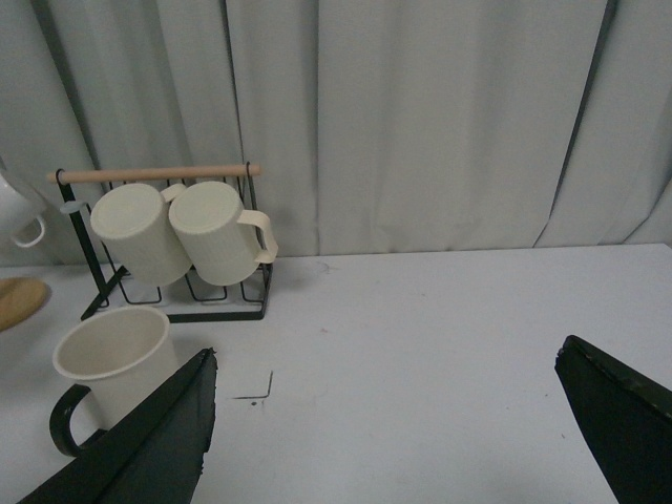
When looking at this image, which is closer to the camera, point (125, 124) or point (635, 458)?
point (635, 458)

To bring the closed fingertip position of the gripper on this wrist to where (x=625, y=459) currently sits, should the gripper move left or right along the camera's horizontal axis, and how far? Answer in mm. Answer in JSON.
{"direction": "right", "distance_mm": 48}

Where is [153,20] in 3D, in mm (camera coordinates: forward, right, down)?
(455, -201, -260)

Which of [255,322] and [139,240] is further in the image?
[255,322]

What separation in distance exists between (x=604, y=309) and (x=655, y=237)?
0.229 meters

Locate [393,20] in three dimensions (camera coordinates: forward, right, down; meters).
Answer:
(0.454, 0.062, -0.259)

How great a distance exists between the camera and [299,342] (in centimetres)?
48.2

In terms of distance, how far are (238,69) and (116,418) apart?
0.375m

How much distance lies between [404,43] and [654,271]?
47.7 centimetres

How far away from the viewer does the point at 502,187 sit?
57.8 cm

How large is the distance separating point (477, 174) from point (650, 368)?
0.298 m

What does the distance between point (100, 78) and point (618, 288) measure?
709mm

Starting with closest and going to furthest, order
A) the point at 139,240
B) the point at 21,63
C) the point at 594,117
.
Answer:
the point at 139,240
the point at 21,63
the point at 594,117

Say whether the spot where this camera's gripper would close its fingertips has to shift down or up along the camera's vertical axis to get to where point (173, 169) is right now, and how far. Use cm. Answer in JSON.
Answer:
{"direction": "up", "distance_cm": 12.5}

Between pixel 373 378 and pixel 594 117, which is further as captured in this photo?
pixel 594 117

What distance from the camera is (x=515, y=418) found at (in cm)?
38.7

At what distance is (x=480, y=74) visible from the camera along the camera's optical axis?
0.491 meters

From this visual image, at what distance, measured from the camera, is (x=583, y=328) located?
1.619ft

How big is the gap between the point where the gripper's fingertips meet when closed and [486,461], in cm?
31.5

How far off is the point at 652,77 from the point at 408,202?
12.54 inches

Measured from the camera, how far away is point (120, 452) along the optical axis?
0.067 m

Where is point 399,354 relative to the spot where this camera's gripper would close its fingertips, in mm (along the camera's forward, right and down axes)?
(362, 62, 85)

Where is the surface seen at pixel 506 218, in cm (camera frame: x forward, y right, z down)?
(61.2, 24.9, -5.6)

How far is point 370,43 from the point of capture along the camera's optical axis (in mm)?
460

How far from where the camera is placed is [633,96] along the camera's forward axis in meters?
0.501

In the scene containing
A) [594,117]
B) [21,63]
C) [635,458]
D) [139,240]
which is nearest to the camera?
[635,458]

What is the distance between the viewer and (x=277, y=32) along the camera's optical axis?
453 millimetres
